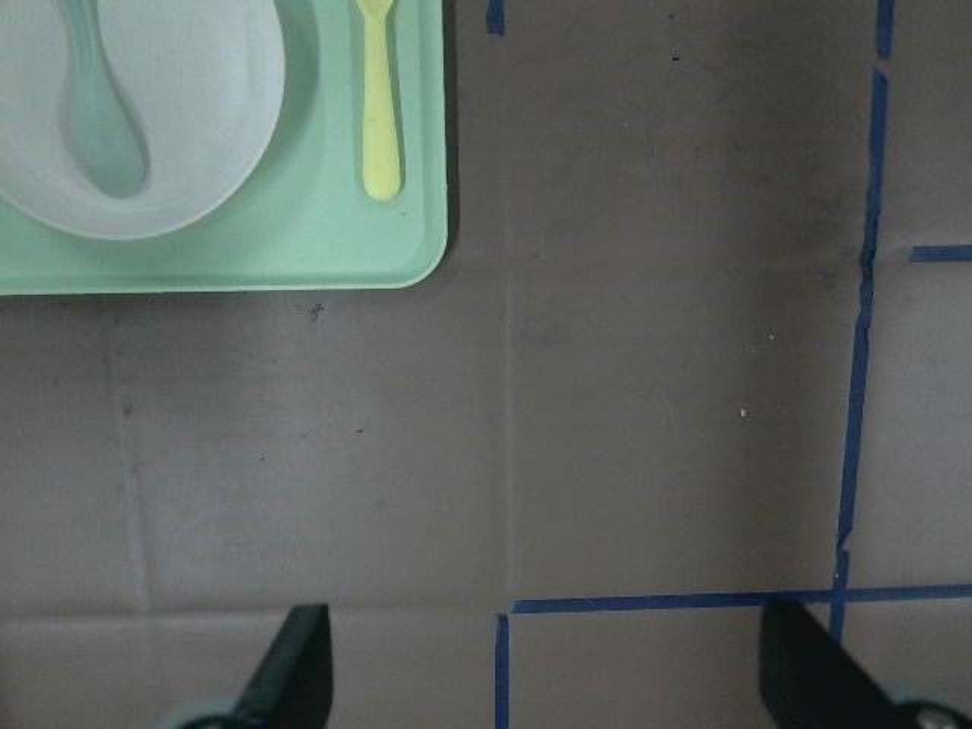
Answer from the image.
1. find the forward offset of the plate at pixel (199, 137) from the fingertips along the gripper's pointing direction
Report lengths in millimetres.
about 277 mm
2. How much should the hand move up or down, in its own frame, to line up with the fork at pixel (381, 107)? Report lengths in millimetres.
185 mm up
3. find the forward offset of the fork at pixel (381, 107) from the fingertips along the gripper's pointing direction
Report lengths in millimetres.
about 279 mm
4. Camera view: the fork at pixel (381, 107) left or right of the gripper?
left
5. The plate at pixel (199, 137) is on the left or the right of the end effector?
left
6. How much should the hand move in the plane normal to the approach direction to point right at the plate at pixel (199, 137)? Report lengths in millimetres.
188 mm left; 167 mm up
